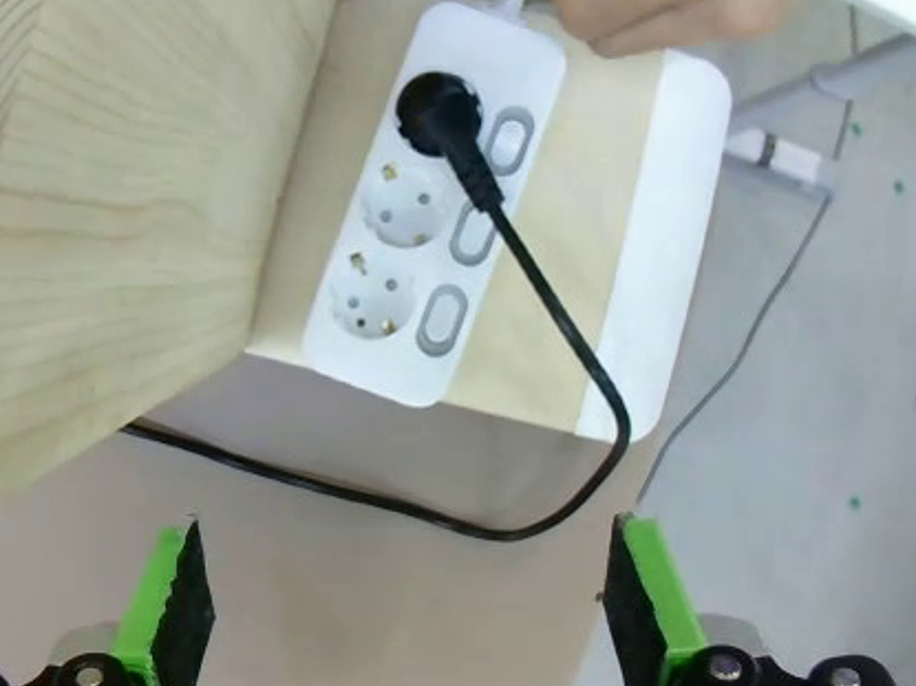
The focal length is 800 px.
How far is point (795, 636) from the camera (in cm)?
139.7
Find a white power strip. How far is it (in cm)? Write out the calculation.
Location: (409, 268)
Edge pixels: (364, 389), (501, 19)
Apparent size = √((501 − 364)² + (389 − 19)²) = 395 px
Real size ≈ 17.7 cm
Distance from the camera = focal length × real size ÷ apparent size = 800 × 17.7 ÷ 395 = 35.8 cm
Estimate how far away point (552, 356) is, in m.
0.39
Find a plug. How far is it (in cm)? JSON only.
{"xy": [438, 106], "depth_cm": 31.5}
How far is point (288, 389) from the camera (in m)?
0.44
